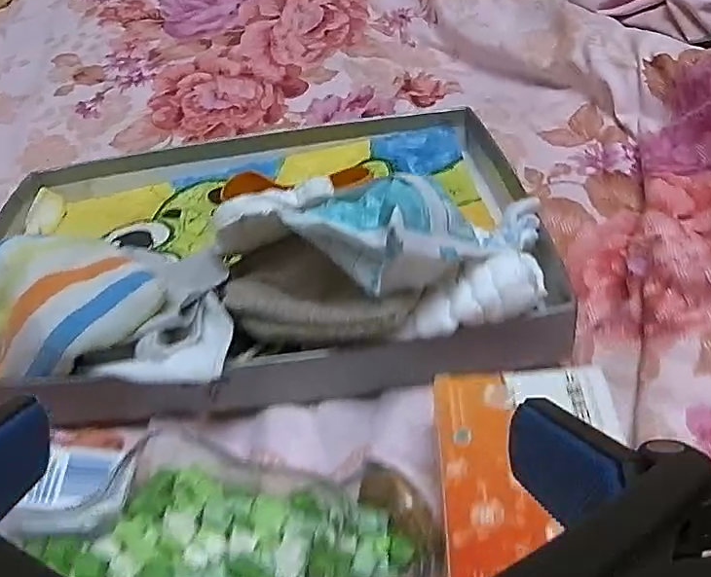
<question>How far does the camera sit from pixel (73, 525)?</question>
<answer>Close to 10.4 in.</answer>
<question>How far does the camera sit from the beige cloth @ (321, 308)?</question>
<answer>Close to 12.7 in.</answer>
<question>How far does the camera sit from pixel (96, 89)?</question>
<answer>Close to 25.7 in.</answer>
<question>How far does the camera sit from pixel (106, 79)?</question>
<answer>Close to 26.0 in.</answer>
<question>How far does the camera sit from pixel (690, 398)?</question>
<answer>Close to 12.2 in.</answer>
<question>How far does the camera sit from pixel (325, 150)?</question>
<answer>Close to 21.8 in.</answer>
